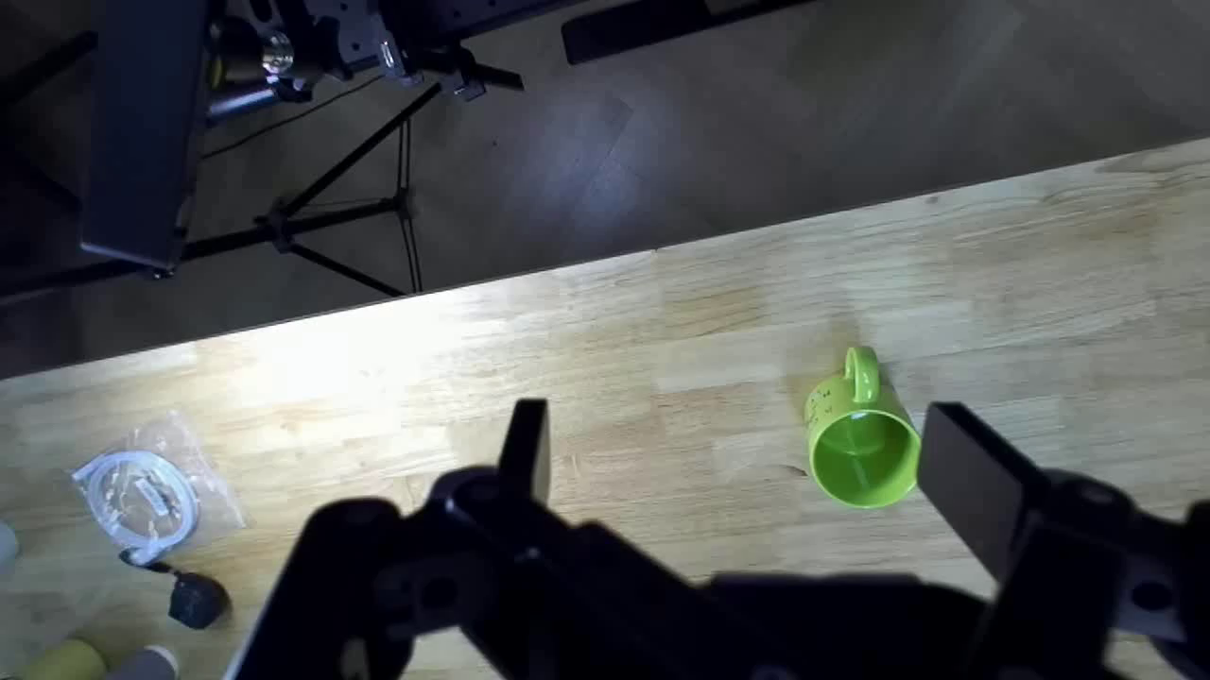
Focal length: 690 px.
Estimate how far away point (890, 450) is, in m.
0.607
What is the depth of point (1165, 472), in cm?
59.1
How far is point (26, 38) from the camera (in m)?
1.588
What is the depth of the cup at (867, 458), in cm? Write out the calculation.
Physical size ~ 11.8 cm
Opposite edges: (824, 378), (891, 504)
Size in pixels = sqrt((891 - 824)**2 + (504 - 378)**2) = 143 px
Depth = focal length * physical size / size in pixels = 690 * 11.8 / 143 = 56.9 cm
